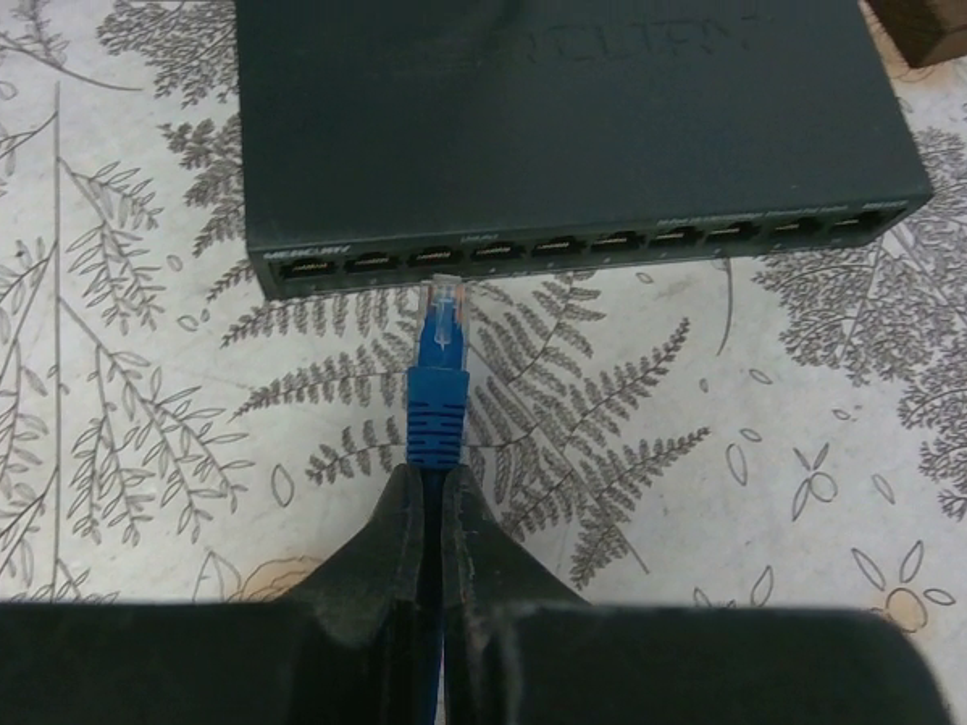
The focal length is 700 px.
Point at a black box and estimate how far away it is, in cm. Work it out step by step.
Location: (485, 138)
Opposite edges: (242, 149), (900, 119)
Size in pixels = sqrt((900 - 242)^2 + (149 - 119)^2) = 659 px
Physical size ≈ 15.4 cm
Distance = focal length * physical size / size in pixels = 700 * 15.4 / 659 = 16.4 cm
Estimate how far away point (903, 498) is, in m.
0.16
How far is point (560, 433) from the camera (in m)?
0.16
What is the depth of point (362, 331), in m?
0.17
